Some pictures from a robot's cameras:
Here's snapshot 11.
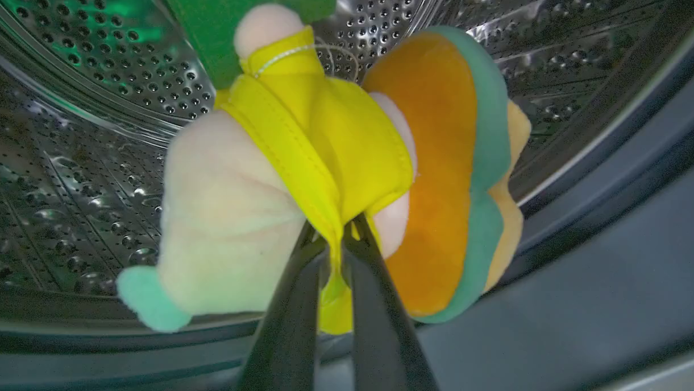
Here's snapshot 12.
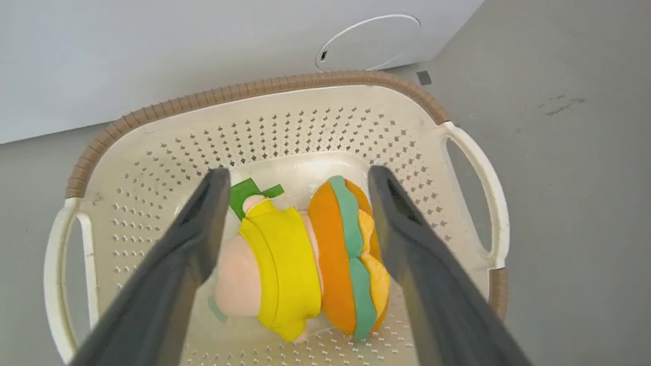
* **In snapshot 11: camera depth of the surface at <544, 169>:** 14.0 cm
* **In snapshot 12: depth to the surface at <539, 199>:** 46.0 cm
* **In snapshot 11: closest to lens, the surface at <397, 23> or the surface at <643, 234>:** The surface at <643, 234>
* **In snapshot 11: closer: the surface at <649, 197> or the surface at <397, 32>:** The surface at <649, 197>
